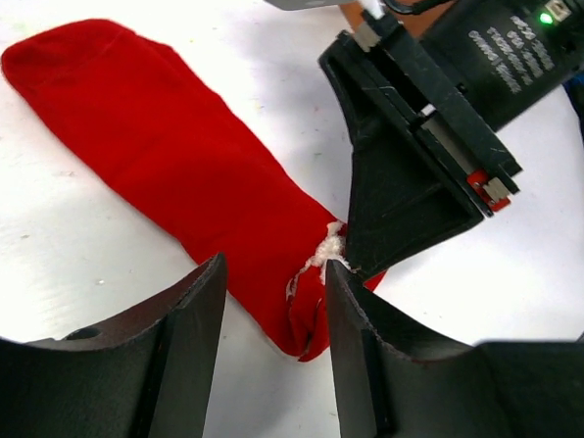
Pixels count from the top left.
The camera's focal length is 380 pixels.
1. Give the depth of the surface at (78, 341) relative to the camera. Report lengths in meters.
0.066 m
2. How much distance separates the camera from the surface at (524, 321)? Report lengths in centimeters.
29.3 cm
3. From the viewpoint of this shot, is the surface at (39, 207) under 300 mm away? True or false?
true
